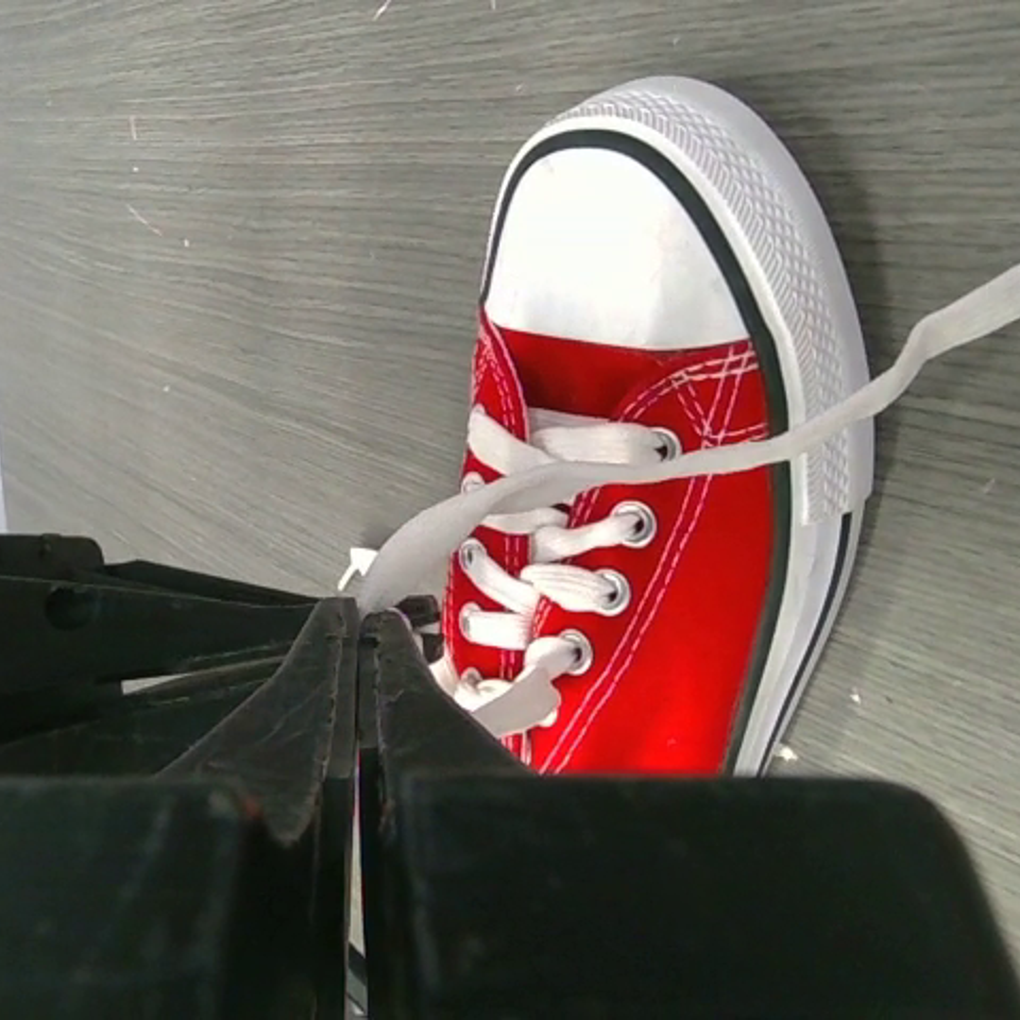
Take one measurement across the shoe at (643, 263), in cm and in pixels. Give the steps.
Real size ≈ 9.7 cm
Opposite edges: (518, 157), (873, 459)
Size in the image = √((873 - 518)² + (459 - 157)²) = 466 px
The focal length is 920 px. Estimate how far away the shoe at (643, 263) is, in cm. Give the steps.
Distance from the camera = focal length × real size / size in the image = 920 × 9.7 / 466 = 19.2 cm
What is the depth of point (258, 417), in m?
0.384
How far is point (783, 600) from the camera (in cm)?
18.9
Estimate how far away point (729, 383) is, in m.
0.177
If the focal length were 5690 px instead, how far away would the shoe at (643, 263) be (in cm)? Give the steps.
Distance from the camera = focal length × real size / size in the image = 5690 × 9.7 / 466 = 118.4 cm
